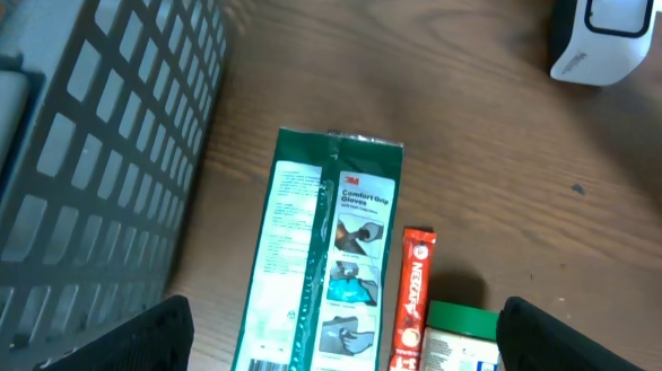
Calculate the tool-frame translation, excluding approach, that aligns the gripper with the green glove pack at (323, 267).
0.018m left; 0.157m down.
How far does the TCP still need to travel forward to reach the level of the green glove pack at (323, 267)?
Around 0.218m.
